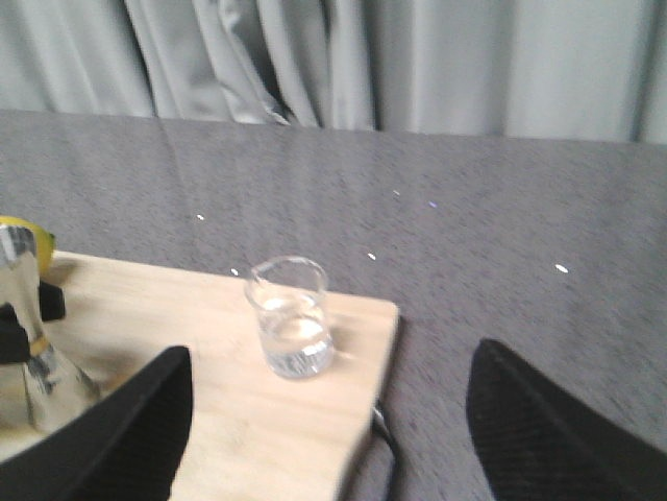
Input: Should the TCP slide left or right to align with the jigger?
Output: left
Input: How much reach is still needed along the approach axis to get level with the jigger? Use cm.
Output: 14.8 cm
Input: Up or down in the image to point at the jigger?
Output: down
